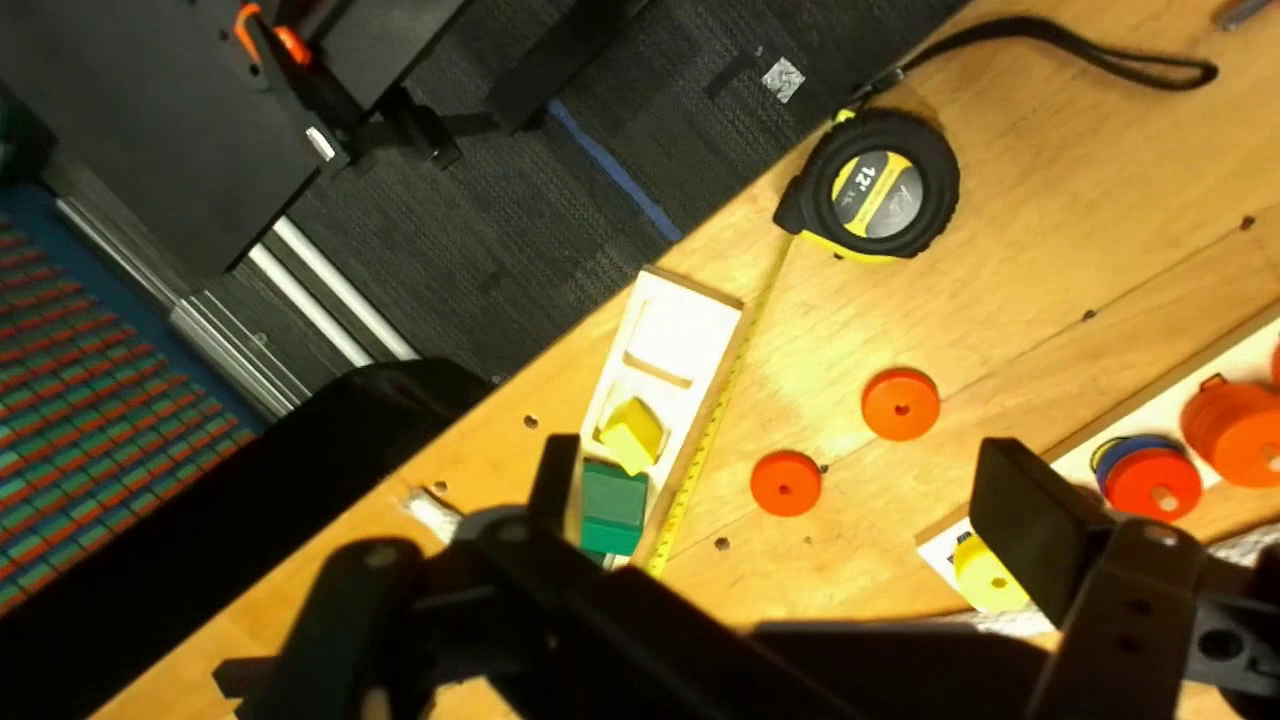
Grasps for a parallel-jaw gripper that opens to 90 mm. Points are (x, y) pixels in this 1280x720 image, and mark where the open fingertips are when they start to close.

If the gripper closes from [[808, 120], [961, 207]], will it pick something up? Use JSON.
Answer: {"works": true}

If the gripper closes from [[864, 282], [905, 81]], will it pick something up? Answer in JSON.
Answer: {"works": true}

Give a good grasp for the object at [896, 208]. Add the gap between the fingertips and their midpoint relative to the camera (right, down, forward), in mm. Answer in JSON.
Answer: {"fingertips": [[790, 136], [955, 230]], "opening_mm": 85, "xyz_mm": [102, -80, 324]}

